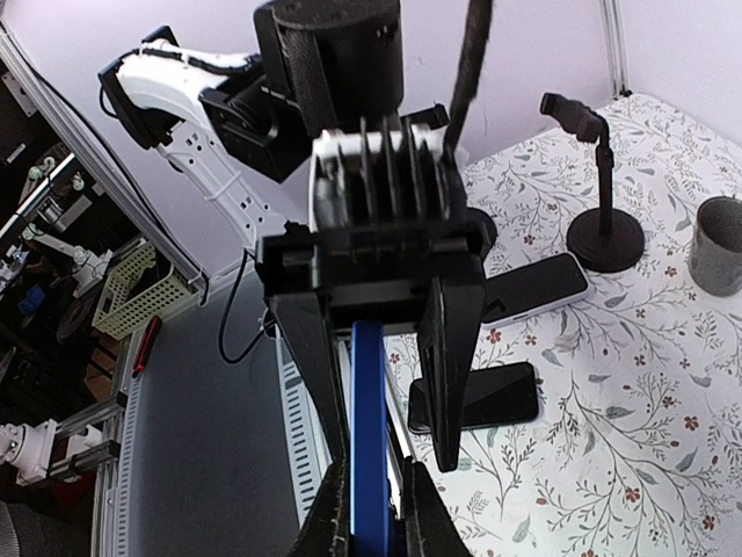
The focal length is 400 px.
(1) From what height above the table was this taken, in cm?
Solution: The camera is at 41 cm.
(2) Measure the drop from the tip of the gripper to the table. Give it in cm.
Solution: The drop is 32 cm.
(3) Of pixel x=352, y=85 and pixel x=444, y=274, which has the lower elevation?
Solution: Pixel x=444, y=274 is lower.
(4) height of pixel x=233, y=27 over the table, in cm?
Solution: Its height is 40 cm.
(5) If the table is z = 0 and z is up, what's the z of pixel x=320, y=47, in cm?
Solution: It's 38 cm up.
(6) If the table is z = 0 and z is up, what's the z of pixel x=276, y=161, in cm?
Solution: It's 33 cm up.
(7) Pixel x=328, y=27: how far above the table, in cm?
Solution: Its height is 39 cm.
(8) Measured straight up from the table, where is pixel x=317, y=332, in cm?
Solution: Its height is 31 cm.
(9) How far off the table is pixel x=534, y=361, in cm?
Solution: It's 0 cm up.
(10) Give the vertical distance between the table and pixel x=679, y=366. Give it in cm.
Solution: Its height is 0 cm.
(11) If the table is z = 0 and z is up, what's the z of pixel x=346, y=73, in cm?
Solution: It's 37 cm up.
